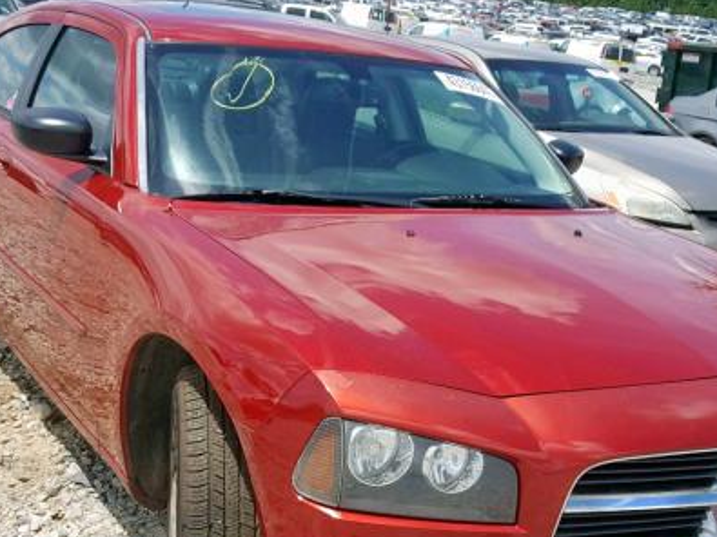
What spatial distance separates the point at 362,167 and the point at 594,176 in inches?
158

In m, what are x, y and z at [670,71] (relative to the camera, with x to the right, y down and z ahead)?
(4.42, -2.80, 15.24)

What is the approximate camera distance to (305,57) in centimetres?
387

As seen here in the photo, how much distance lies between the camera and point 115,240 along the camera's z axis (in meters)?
3.17

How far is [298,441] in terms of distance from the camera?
7.56 feet

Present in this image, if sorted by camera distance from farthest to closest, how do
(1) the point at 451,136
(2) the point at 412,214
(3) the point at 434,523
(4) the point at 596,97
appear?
(4) the point at 596,97 → (1) the point at 451,136 → (2) the point at 412,214 → (3) the point at 434,523

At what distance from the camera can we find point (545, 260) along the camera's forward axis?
310cm

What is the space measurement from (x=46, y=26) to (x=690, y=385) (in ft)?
10.2

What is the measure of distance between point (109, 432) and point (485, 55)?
6.08 meters

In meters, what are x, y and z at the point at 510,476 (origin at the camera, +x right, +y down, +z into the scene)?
(0.32, 0.43, 2.25)

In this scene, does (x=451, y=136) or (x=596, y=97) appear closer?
(x=451, y=136)

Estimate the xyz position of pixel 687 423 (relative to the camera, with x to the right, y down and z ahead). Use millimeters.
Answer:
(728, 344, 2361)

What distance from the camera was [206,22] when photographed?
3.94 meters

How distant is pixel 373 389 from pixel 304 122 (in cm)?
154

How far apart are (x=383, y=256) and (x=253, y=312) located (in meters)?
0.51

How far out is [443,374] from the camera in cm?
233

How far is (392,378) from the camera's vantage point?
90.5 inches

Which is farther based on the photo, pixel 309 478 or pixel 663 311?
pixel 663 311

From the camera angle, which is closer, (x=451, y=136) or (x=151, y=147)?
(x=151, y=147)

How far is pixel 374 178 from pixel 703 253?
3.71ft

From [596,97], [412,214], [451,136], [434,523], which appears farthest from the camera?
[596,97]

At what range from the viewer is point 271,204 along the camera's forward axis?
326cm

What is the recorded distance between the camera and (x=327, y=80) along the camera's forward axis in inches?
150
